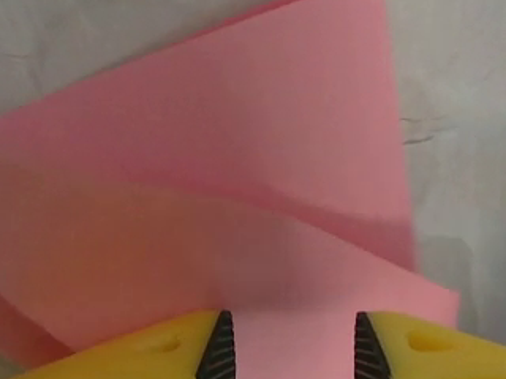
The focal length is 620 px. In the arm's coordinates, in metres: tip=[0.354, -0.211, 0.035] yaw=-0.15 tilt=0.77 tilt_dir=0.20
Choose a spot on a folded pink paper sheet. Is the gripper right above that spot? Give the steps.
Folded pink paper sheet: pixel (187, 169)
Spot straight below the gripper: (236, 307)
Gap right in the picture ~ -0.008 m
Gap up in the picture ~ 0.025 m
Picture right, in the arm's axes = (cos(yaw), sin(yaw)) = (cos(-0.15), sin(-0.15)) = (0.989, -0.149)
Picture up, in the arm's axes = (-sin(yaw), cos(yaw)) = (0.149, 0.989)
Move = gap right * picture right + gap up * picture up = -0.008 * (0.989, -0.149) + 0.025 * (0.149, 0.989) = (-0.004, 0.026) m
New position = tip + move = (0.354, -0.211) + (-0.004, 0.026) = (0.350, -0.185) m
Distance to move = sqrt((-0.004)**2 + 0.026**2) = 0.026 m
Lined up (within 0.02 m)? 0.026 >= 0.02, so no
